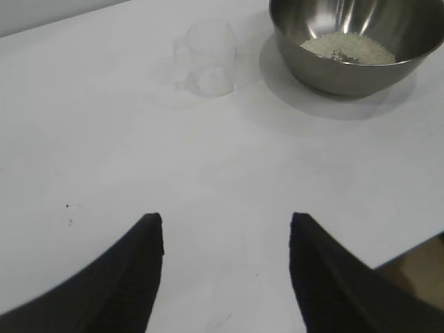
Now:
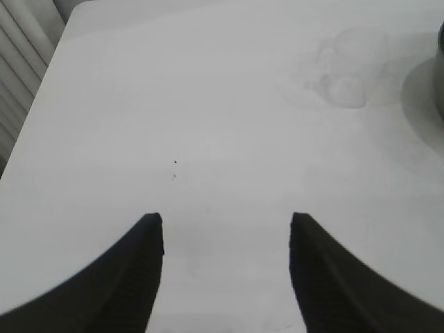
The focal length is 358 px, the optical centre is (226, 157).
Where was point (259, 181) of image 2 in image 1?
[161, 192]
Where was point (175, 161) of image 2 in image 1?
[67, 206]
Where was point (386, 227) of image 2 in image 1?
[284, 191]
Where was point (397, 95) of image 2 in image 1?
[256, 72]
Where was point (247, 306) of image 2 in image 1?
[188, 316]
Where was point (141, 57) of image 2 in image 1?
out of view
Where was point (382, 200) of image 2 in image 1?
[274, 169]
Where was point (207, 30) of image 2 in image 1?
[56, 60]
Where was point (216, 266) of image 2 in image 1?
hidden
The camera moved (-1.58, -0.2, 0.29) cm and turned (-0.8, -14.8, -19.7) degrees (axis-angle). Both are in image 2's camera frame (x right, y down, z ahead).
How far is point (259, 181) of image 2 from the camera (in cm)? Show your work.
In image 1: (161, 192)
Lens distortion: small
Corrected for the turn = (161, 192) rotated by (0.8, 14.8, 19.7) degrees = (245, 179)
Parallax in x = 245 - 259 = -14 px
Pixels from centre = 245 - 226 = 19 px
Depth = (focal length * move right - pixels from centre * move ahead) / parallax = (358 * (-1.58) - 19 * 0.29) / (-14) = (-565.64 - 5.51) / (-14) = -571.15 / (-14) = 40.8 cm
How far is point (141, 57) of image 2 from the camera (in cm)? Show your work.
In image 1: out of view, so can't triangulate
Depth: about 53.1 cm
